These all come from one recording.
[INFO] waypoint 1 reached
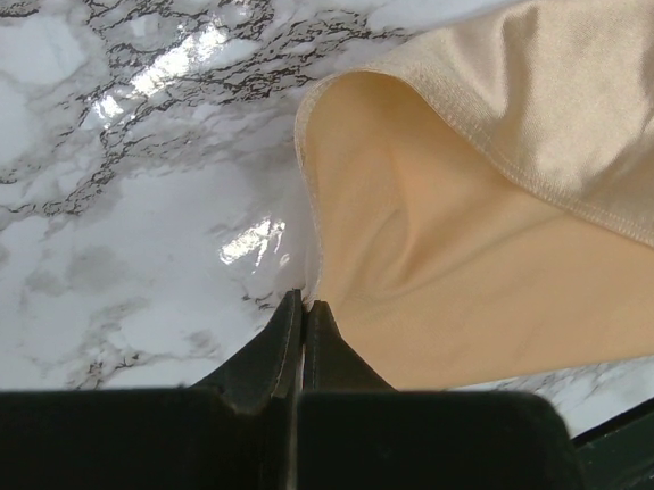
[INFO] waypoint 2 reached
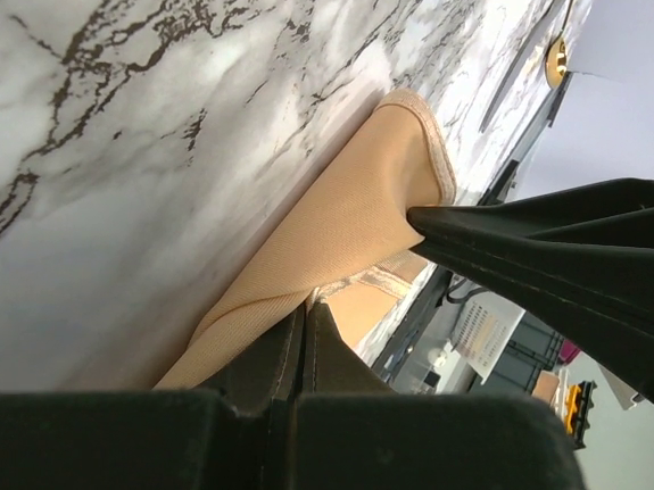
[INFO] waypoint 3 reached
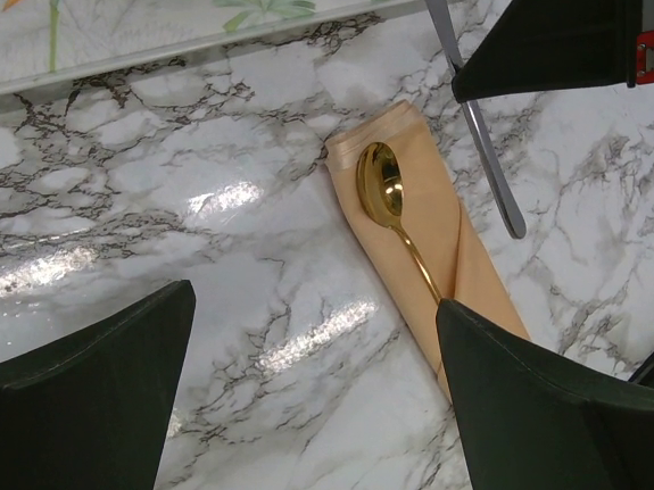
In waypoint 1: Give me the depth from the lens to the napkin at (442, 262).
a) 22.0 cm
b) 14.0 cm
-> a)
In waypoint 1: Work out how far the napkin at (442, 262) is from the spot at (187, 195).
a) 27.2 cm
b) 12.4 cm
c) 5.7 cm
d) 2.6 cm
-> b)
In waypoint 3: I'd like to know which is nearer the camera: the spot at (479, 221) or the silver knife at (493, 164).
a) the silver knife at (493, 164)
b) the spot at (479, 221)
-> a)
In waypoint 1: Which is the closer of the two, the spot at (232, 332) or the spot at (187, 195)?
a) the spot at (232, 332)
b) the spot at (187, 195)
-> b)
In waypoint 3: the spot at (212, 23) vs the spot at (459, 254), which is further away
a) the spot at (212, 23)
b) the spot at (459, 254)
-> b)
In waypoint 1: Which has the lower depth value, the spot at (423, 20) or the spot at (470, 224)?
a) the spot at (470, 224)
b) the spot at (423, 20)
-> b)
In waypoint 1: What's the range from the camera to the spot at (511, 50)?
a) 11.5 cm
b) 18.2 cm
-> b)
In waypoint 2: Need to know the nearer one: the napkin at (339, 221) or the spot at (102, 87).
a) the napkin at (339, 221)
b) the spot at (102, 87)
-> b)
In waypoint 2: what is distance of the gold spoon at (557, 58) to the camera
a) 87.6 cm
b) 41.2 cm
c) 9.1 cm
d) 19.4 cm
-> b)
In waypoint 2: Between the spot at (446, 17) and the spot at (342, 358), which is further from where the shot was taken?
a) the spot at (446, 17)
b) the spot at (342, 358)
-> a)
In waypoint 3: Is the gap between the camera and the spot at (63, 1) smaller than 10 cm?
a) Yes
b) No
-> b)
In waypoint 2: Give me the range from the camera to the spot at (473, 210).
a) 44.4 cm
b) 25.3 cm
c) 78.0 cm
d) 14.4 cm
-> d)
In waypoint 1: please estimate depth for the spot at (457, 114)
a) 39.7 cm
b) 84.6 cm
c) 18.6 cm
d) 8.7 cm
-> c)
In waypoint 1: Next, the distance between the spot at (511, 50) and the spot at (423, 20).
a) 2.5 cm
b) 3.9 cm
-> b)
